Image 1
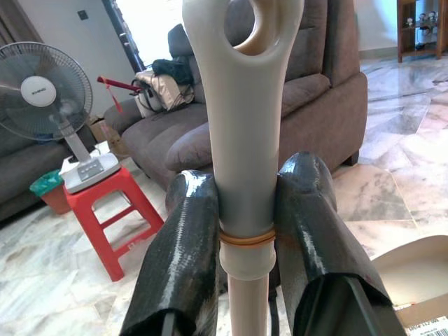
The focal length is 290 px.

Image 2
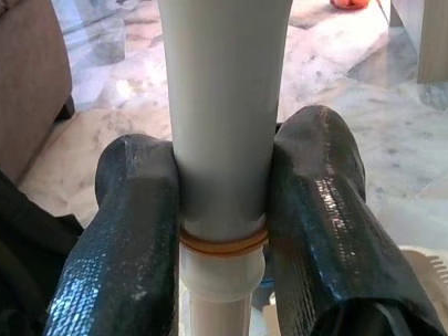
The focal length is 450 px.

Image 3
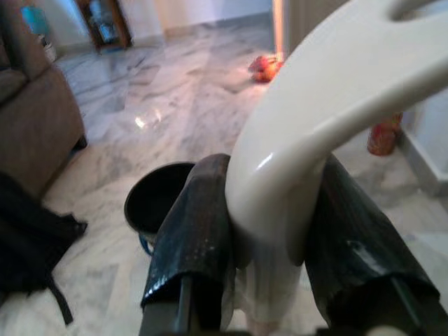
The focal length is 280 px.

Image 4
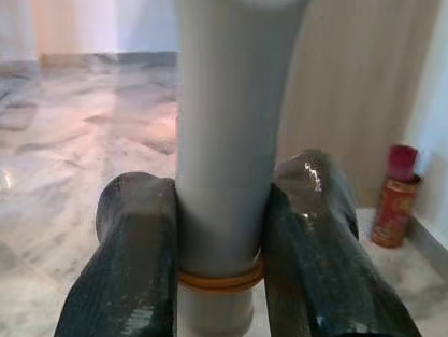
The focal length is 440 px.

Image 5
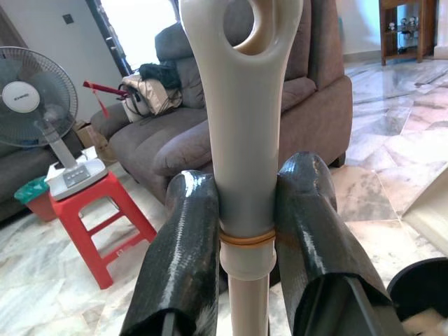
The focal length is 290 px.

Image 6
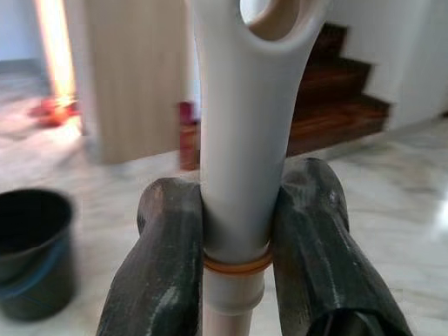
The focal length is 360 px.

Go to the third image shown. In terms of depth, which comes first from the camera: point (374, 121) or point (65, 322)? Point (374, 121) is nearer the lens.
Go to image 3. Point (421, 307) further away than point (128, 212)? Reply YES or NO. NO
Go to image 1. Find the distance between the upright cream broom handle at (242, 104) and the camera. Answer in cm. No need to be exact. It's 7 centimetres away.
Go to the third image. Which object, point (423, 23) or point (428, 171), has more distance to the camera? Point (428, 171) is the more distant one.
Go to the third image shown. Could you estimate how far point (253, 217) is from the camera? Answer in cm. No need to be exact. It's 6 centimetres away.
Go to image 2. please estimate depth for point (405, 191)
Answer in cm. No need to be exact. Around 102 centimetres.
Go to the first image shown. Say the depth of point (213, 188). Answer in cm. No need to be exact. Its depth is about 9 centimetres.
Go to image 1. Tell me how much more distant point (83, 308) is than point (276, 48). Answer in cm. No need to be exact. Close to 114 centimetres.
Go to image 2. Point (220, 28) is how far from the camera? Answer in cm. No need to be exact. The camera is 7 centimetres from point (220, 28).
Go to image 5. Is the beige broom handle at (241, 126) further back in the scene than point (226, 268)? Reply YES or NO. NO
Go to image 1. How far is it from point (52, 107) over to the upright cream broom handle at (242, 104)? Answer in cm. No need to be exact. My estimate is 118 centimetres.
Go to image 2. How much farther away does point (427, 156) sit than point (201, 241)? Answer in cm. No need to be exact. About 98 centimetres further away.
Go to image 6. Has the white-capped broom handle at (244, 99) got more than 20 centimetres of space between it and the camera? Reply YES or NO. NO
